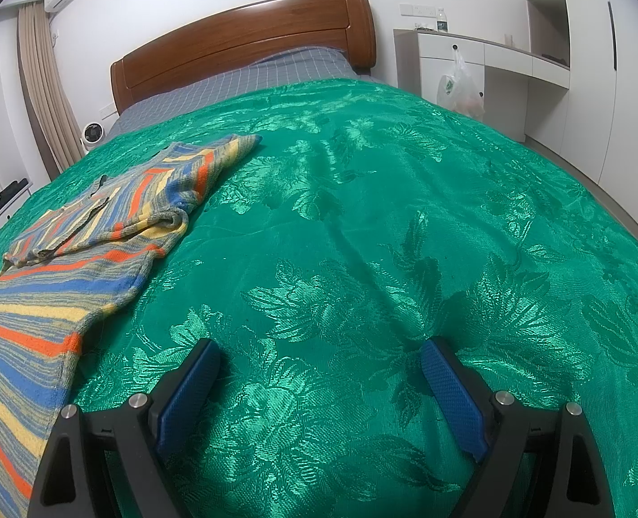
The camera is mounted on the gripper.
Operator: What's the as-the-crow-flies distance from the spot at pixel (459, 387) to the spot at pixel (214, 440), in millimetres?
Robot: The distance is about 84 mm.
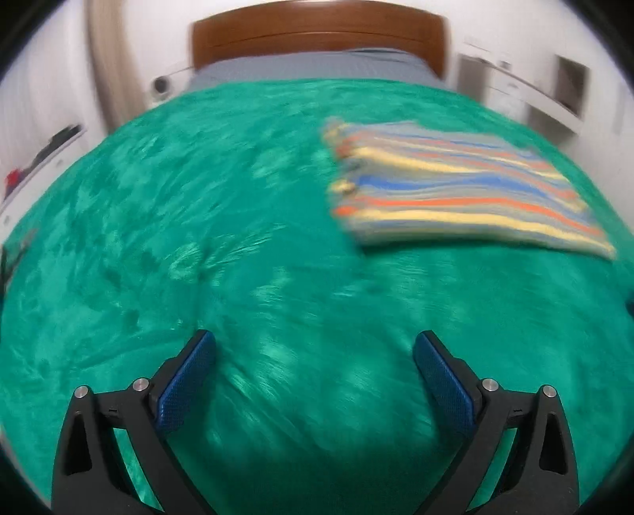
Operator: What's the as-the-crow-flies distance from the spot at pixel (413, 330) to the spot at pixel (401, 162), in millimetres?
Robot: The distance is about 145 mm.
